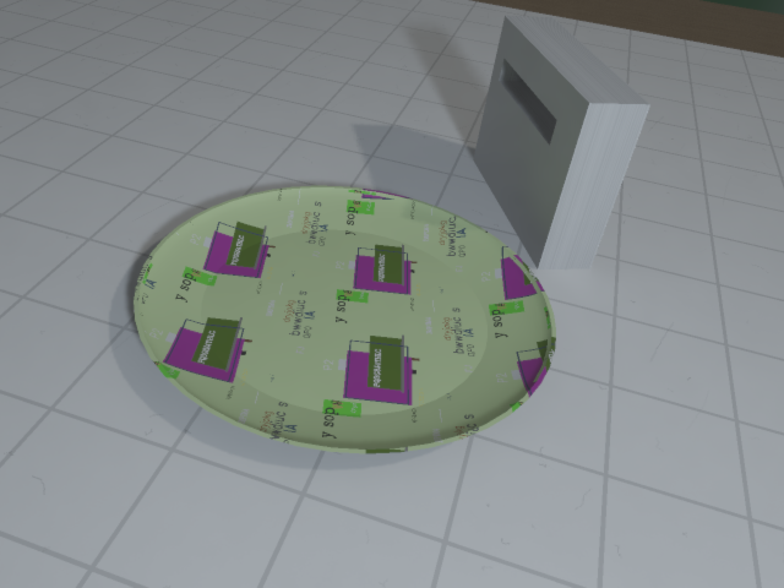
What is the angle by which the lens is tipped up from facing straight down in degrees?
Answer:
about 53°
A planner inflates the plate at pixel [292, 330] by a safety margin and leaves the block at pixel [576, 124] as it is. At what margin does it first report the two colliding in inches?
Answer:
about 0.7 in
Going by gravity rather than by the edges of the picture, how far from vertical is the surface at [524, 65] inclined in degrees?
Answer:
about 0°
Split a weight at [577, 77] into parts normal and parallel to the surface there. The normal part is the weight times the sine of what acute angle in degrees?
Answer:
about 90°
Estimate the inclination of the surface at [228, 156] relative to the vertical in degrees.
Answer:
about 90°
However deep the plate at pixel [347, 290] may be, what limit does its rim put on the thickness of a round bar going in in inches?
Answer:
about 7.3 in
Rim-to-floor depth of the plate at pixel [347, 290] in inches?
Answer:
about 0.4 in
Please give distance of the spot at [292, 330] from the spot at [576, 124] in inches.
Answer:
about 6.4 in
